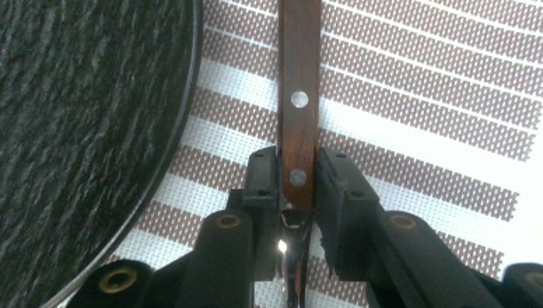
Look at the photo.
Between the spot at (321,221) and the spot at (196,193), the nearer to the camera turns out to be the spot at (321,221).
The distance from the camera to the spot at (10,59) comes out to 10.4 cm.
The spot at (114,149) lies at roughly 9.5 cm from the camera.
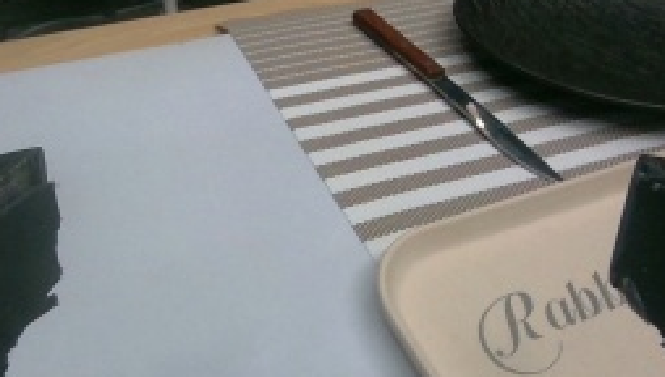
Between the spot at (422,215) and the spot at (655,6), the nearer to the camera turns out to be the spot at (422,215).
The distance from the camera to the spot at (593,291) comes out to 23.6 cm.
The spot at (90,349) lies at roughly 20.9 cm from the camera.
